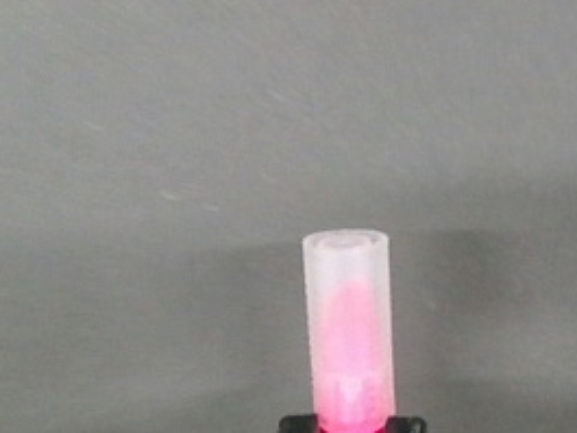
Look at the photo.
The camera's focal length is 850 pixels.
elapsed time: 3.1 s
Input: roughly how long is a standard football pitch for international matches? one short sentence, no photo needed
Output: It's usually about 100 to 110 metres long.
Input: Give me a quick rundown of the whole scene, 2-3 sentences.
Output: A translucent whitish tube with a glowing pink lower part sticks up from the bottom edge of the frame. Small dark parts sit on either side of its base. Behind it is a plain grey surface with a few faint light marks and soft shadows.
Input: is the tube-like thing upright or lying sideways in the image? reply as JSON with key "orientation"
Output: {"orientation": "upright"}
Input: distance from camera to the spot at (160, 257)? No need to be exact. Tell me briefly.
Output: Looks like 20 centimetres.
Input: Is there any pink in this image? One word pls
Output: Yes
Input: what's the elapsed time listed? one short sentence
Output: The elapsed time is 3.1 s.
